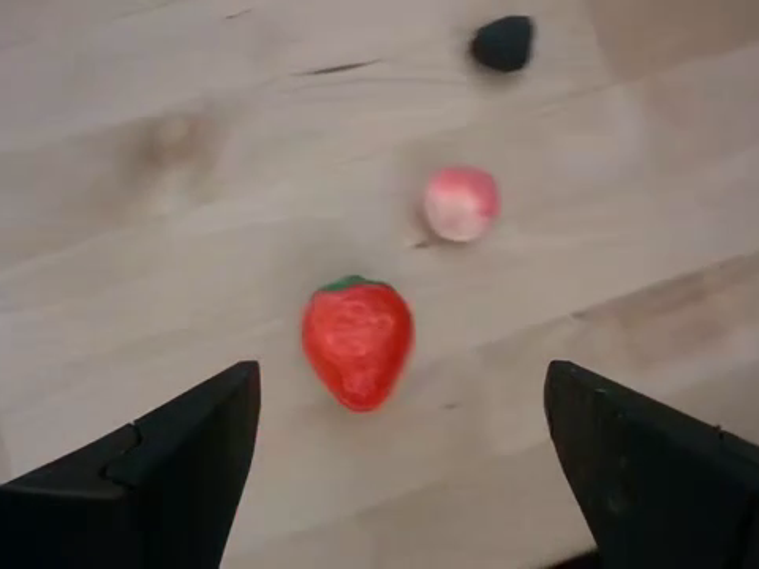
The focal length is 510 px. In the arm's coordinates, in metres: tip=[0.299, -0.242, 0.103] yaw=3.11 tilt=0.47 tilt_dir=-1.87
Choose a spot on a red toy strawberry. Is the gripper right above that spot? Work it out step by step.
Red toy strawberry: at (359, 321)
Spot straight below the gripper: (348, 366)
Gap right in the picture ≈ 0.004 m
Gap up in the picture ≈ 0.016 m
Picture right, in the arm's axes = (cos(yaw), sin(yaw)) = (cos(3.11), sin(3.11)) = (-1.000, 0.032)
Picture up, in the arm's axes = (-sin(yaw), cos(yaw)) = (-0.032, -1.000)
Move = gap right * picture right + gap up * picture up = 0.004 * (-1.000, 0.032) + 0.016 * (-0.032, -1.000) = (-0.005, -0.016) m
Goal = tip + move = (0.299, -0.242) + (-0.005, -0.016) = (0.294, -0.258) m
Length of the move = sqrt((-0.005)^2 + (-0.016)^2) = 0.017 m
Lined up (within 0.02 m)? 0.017 < 0.02, so yes
